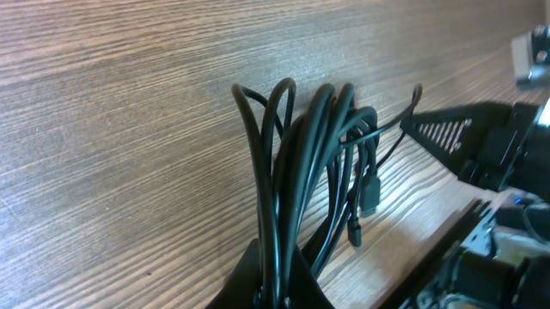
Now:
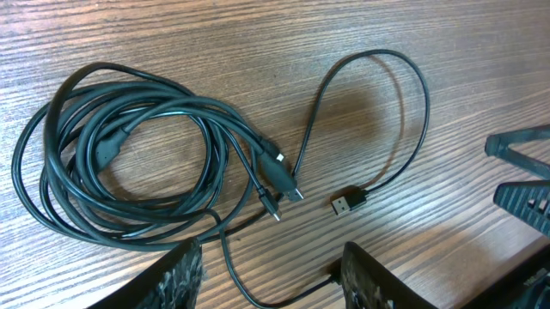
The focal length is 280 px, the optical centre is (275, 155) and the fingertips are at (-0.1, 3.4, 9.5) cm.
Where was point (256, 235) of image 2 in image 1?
[169, 265]
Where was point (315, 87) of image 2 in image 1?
[208, 112]
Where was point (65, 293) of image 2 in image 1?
out of view
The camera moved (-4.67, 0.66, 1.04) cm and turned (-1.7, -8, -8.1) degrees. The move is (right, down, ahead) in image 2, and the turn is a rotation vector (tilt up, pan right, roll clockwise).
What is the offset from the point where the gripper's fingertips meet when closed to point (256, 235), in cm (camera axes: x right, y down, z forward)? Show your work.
Same point in image 1: (169, 265)
Lens distortion: small
Without the rotation = (169, 265) rotated by (1.7, 8, 8.1) degrees = (200, 238)
Shift in x = 200 - 256 = -56 px
Pixels from centre = 200 - 275 = -75 px
Depth = (focal length * move right - pixels from centre * move ahead) / shift = (280 * (-4.67) - (-75) * 1.04) / (-56) = (-1307.6 - (-78)) / (-56) = -1229.6 / (-56) = 22.0 cm
Right of the camera = (x - centre x) * depth / focal length = (256 - 275) * 22.0 / 280 = -1.5 cm
Down from the camera = (y - centre y) * depth / focal length = (235 - 155) * 22.0 / 280 = 6.3 cm
Offset = (right, down, depth) - fingertips = (-1.5, 6.3, 22.0) - (-0.1, 3.4, 9.5) = (-1.4, 2.9, 12.5) cm
Would closing now pinch that exact spot? no
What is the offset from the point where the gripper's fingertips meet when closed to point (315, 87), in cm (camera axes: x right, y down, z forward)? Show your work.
Same point in image 1: (208, 112)
Lens distortion: small
Without the rotation = (208, 112) rotated by (1.7, 8, 8.1) degrees = (255, 98)
Shift in x = 255 - 315 = -60 px
Pixels from centre = 255 - 275 = -20 px
Depth = (focal length * move right - pixels from centre * move ahead) / shift = (280 * (-4.67) - (-20) * 1.04) / (-60) = (-1307.6 - (-20.8)) / (-60) = -1286.8 / (-60) = 21.4 cm
Right of the camera = (x - centre x) * depth / focal length = (315 - 275) * 21.4 / 280 = 3.1 cm
Down from the camera = (y - centre y) * depth / focal length = (87 - 155) * 21.4 / 280 = -5.2 cm
Offset = (right, down, depth) - fingertips = (3.1, -5.2, 21.4) - (-0.1, 3.4, 9.5) = (3.2, -8.6, 11.9) cm
Would closing now pinch that exact spot? no
